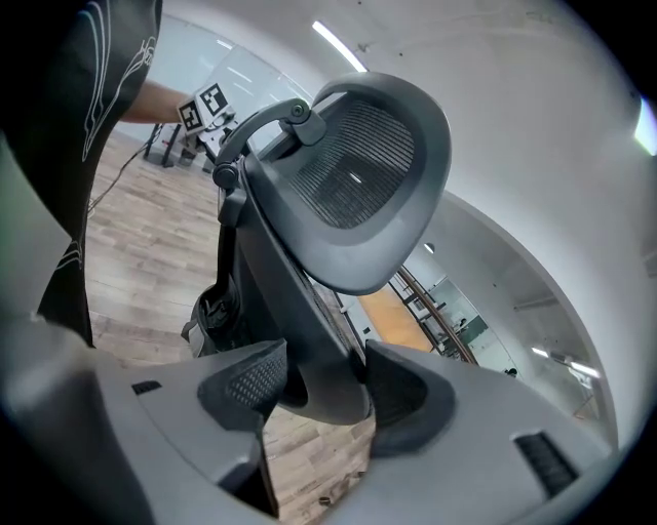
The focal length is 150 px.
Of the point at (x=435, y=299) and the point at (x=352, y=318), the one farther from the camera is the point at (x=435, y=299).
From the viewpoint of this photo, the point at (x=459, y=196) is 149 cm away.
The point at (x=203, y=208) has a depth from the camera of 166 cm.
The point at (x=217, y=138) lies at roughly 21 cm from the camera.
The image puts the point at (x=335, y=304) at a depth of 218 cm.
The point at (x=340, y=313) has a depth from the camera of 209 cm.
